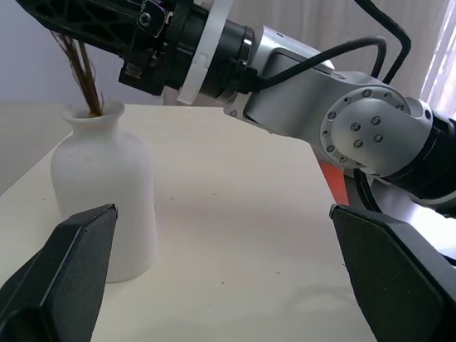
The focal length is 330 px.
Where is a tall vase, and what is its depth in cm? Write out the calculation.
Pixel: (102, 167)
Edges: (57, 199), (153, 187)
Size in pixels = sqrt((153 - 57)**2 + (199 - 187)**2) = 97 px
True size ~ 7.0 cm
Depth = focal length * true size / size in pixels = 330 * 7.0 / 97 = 23.8 cm
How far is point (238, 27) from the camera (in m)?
0.192
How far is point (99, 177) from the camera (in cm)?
22.5
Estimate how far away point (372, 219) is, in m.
0.083
